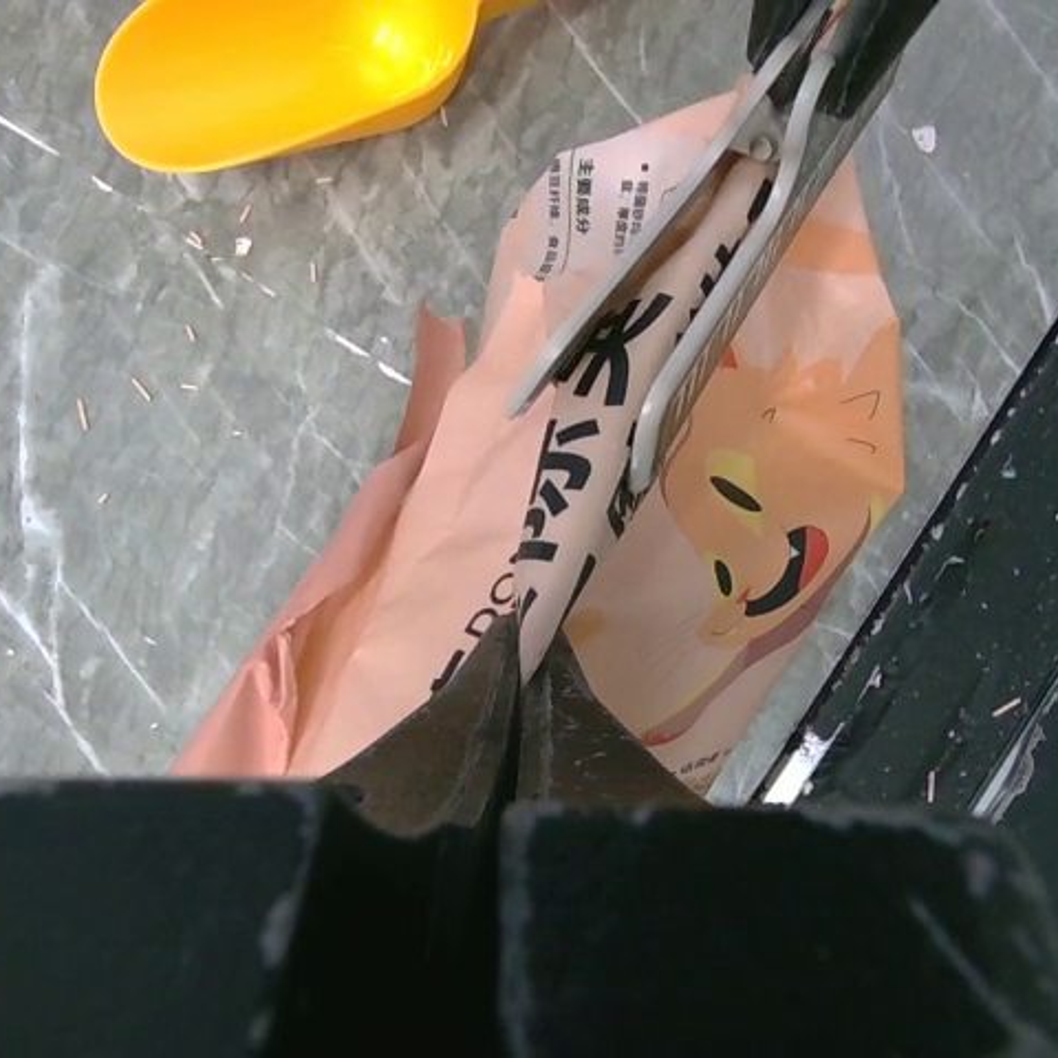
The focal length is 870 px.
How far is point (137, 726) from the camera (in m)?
0.299
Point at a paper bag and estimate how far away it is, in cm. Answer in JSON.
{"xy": [686, 589], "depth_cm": 18.1}
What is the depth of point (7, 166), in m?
0.308
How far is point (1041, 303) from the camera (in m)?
0.299
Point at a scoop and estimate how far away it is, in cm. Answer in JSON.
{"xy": [206, 82], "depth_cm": 26.2}
